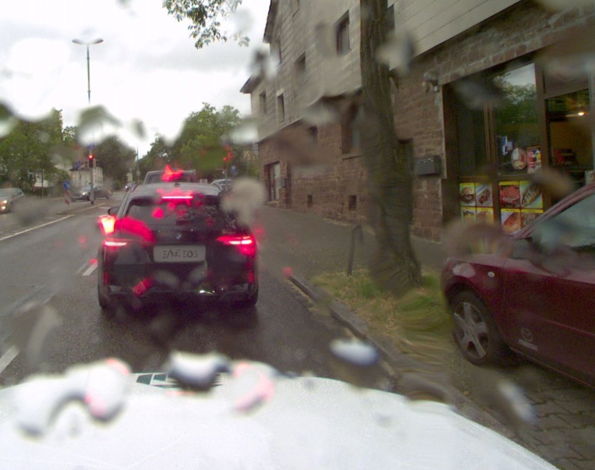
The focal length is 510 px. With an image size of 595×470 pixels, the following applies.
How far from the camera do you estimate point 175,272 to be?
527 centimetres

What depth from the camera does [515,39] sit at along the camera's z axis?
8539mm

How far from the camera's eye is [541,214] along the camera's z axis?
3.72 m

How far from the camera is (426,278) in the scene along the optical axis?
633 cm

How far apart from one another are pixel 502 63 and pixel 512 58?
288 millimetres

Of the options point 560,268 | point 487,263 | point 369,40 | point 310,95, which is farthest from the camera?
point 310,95

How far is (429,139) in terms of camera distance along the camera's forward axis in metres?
11.1

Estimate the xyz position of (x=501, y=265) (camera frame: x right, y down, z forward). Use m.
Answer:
(1.30, 0.18, 3.97)

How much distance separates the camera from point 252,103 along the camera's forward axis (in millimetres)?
26899

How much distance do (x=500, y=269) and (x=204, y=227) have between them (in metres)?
2.68

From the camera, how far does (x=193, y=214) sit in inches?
210

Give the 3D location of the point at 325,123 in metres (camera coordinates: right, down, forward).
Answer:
(0.73, -3.58, 16.96)

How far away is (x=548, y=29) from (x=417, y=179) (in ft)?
13.2

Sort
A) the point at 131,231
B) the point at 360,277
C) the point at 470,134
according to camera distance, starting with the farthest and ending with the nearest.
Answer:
the point at 470,134 → the point at 360,277 → the point at 131,231

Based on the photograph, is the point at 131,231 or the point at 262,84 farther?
the point at 262,84

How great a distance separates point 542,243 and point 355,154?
439 inches

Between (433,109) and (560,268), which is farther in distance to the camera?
(433,109)

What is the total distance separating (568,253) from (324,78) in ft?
43.5

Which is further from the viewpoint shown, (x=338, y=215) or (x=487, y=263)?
(x=338, y=215)

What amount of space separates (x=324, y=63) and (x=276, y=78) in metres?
5.93

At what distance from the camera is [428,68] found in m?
10.9

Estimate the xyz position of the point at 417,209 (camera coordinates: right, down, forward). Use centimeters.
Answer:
(231, -58, 1159)

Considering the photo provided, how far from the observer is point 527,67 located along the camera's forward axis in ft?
29.3
